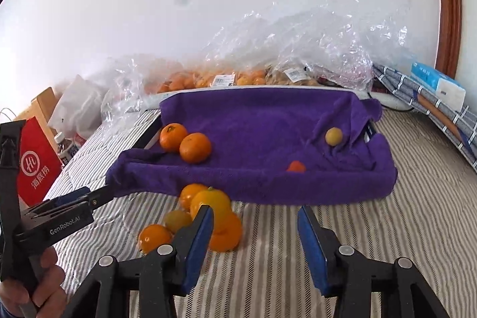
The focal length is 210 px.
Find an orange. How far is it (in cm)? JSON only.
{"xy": [172, 134], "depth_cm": 26.5}
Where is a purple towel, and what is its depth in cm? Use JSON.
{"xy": [258, 130], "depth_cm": 30.9}
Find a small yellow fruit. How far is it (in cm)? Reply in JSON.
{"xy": [334, 136], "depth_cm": 25.3}
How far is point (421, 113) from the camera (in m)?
0.333
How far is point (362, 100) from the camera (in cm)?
32.5
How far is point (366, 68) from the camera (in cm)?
31.7
